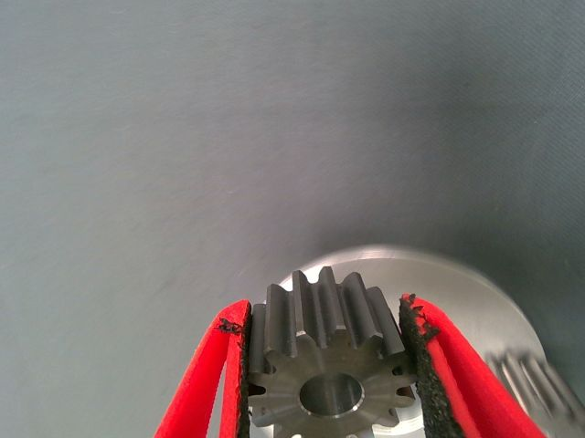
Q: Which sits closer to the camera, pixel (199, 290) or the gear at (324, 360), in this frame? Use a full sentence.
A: In the depth comparison of pixel (199, 290) and the gear at (324, 360), the closer one is the gear at (324, 360).
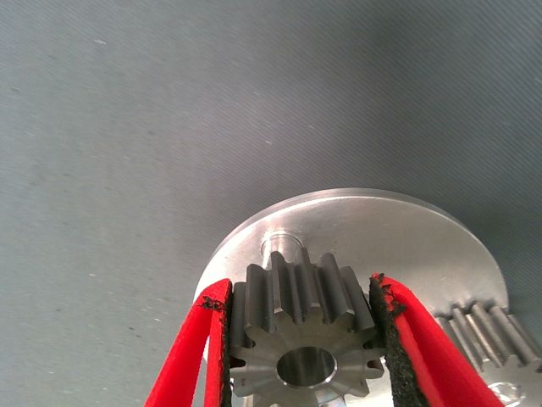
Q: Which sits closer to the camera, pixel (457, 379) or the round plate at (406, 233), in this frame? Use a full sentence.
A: In the depth comparison of pixel (457, 379) and the round plate at (406, 233), the closer one is pixel (457, 379).
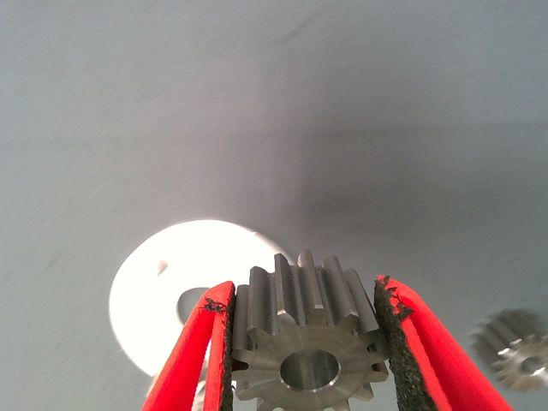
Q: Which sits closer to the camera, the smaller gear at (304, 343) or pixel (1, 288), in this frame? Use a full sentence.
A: In the depth comparison of the smaller gear at (304, 343) and pixel (1, 288), the closer one is the smaller gear at (304, 343).
